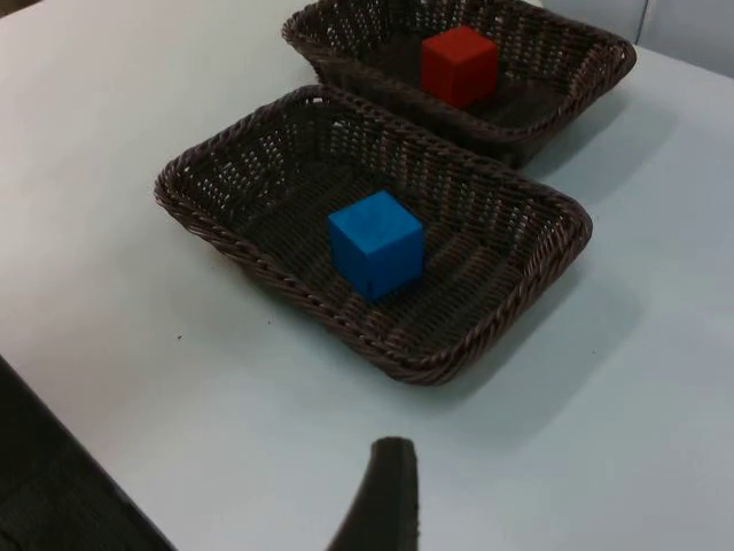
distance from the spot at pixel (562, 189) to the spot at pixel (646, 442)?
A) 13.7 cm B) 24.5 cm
B
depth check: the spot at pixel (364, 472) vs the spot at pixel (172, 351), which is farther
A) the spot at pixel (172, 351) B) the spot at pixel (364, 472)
A
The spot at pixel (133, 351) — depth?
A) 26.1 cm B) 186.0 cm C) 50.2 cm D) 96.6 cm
C
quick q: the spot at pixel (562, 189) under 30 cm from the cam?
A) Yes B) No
B
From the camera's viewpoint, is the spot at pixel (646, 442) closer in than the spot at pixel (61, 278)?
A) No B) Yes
B
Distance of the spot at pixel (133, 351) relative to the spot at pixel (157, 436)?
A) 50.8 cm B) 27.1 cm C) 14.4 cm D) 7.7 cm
D
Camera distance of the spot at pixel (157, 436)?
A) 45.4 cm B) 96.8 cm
A
